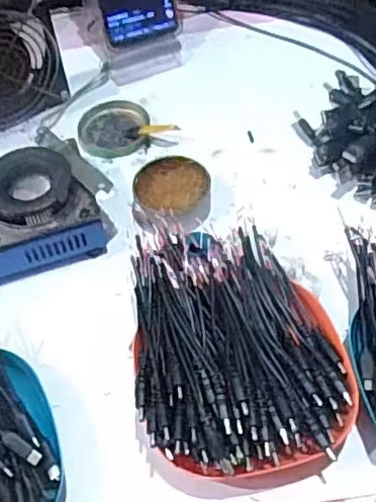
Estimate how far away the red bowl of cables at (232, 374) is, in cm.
43.5
